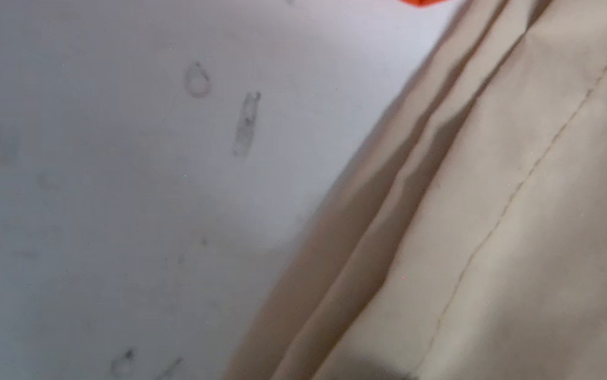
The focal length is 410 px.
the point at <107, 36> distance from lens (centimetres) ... 7.7
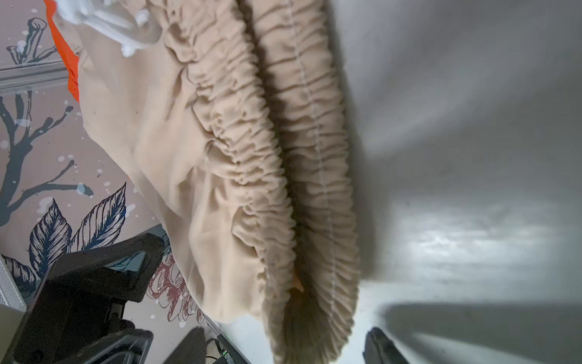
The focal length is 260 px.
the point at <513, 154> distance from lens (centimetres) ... 4.8
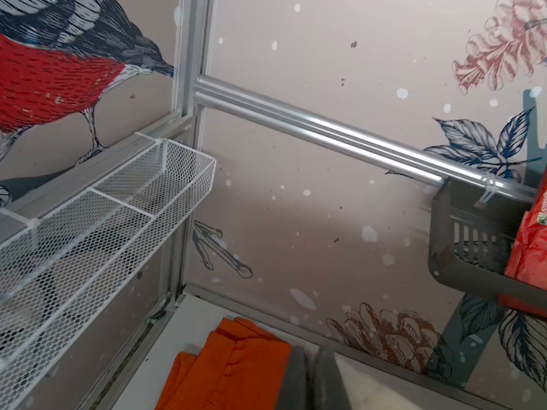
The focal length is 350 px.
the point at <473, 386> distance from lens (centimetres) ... 72.5
